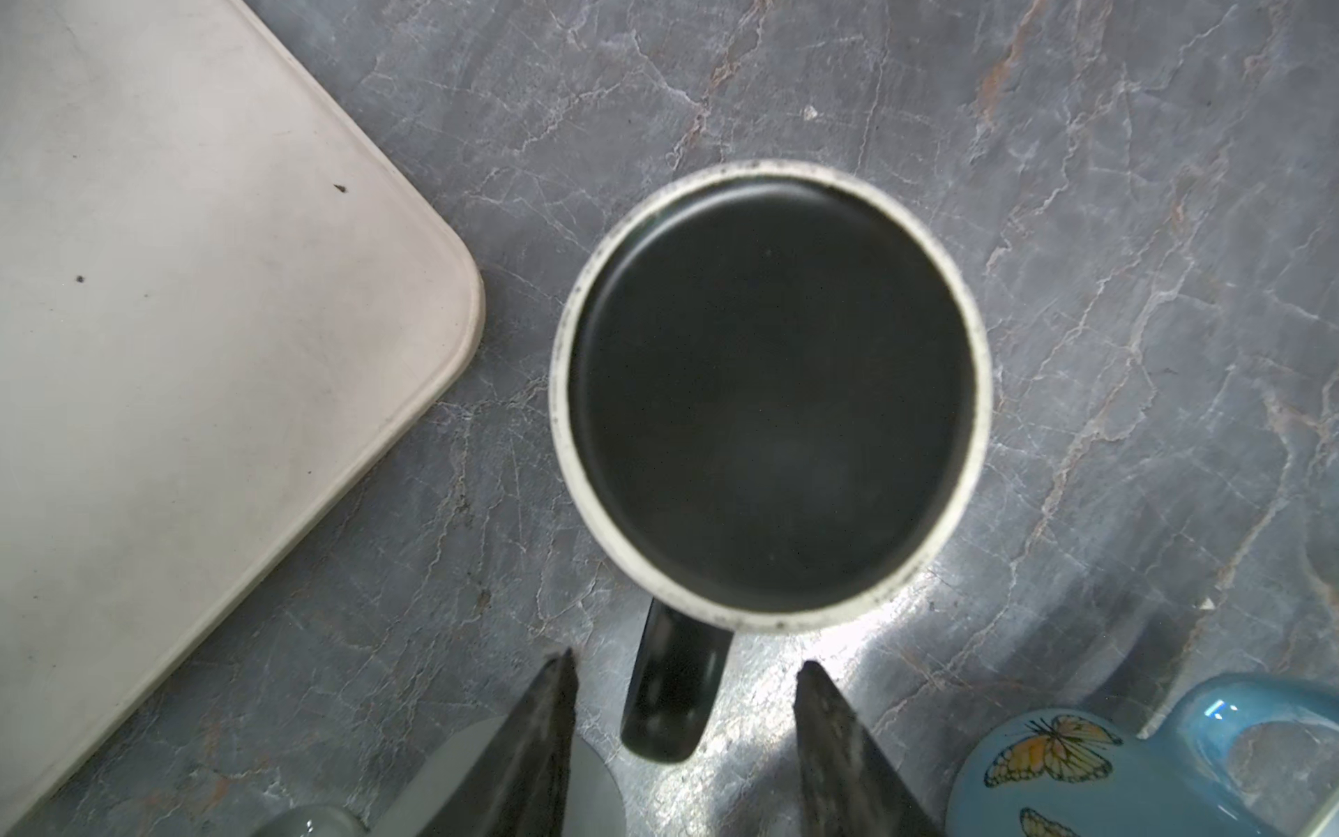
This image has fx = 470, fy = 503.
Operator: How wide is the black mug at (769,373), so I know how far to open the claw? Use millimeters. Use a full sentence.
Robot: Width-wise, the black mug at (769,373) comes in at 76 mm.
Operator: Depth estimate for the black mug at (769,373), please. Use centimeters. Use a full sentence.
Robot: The black mug at (769,373) has a depth from the camera of 8.6 cm.
